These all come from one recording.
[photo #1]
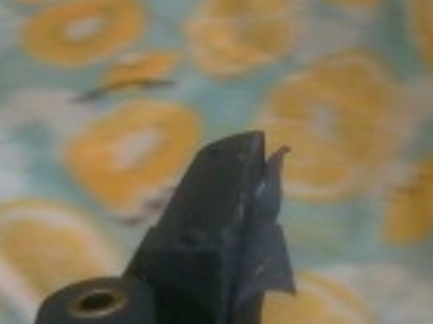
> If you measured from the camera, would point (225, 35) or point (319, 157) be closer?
point (319, 157)
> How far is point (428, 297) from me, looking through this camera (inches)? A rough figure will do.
8
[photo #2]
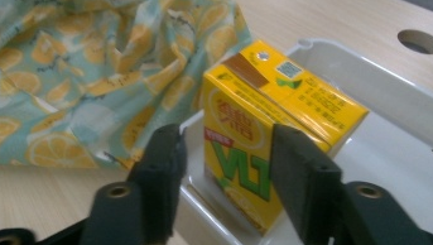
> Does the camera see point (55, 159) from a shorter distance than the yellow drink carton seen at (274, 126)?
no
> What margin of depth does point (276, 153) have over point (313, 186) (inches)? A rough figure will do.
1
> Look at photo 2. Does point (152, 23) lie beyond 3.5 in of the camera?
yes
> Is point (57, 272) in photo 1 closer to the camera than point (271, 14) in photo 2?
yes
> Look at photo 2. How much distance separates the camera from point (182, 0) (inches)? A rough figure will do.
9
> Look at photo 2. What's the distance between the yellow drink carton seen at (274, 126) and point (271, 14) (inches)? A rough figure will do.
12
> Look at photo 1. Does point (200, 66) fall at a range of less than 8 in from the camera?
no
